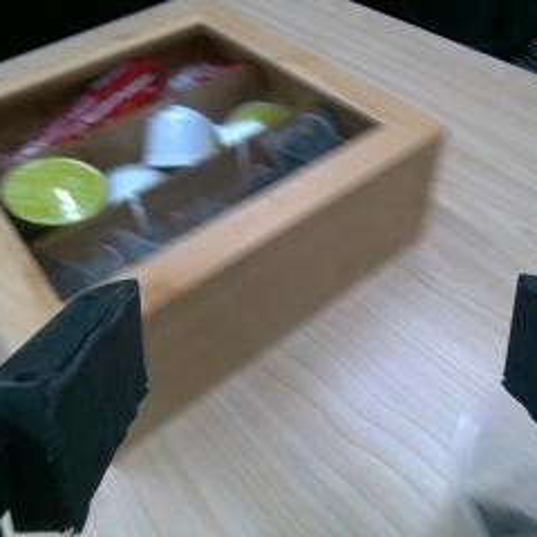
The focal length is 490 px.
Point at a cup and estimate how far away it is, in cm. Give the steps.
Pixel: (180, 128)
Edge pixels: (146, 136), (213, 136)
Apparent size = 213 - 146 = 67 px
Physical size ≈ 4.1 cm
Depth = focal length × physical size / apparent size = 490 × 4.1 / 67 = 30.0 cm
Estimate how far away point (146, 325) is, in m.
0.19
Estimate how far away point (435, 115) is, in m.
0.41
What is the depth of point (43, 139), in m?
0.32
